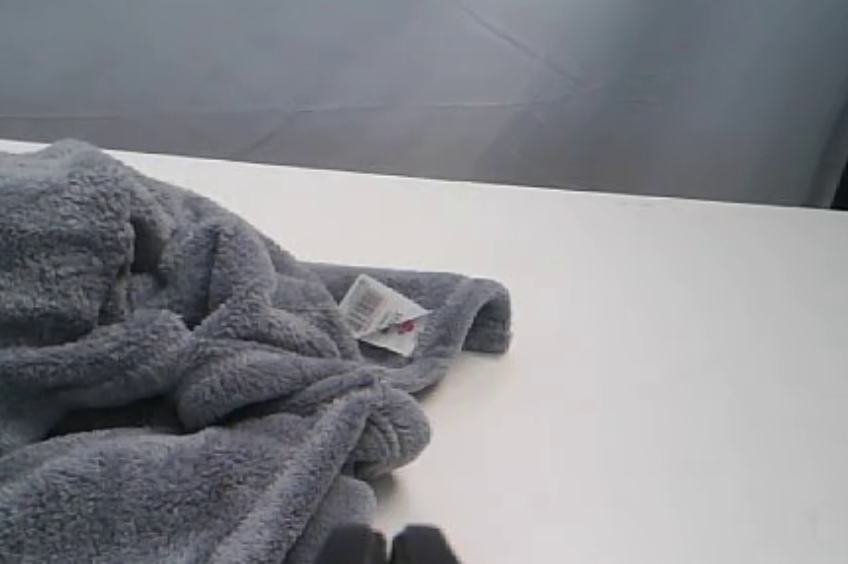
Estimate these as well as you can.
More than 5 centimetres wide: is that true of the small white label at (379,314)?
No
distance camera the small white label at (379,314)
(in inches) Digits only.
18.6
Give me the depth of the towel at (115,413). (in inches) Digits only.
15.0
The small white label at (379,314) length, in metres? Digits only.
0.041
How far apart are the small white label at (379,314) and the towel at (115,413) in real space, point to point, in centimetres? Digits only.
14.6
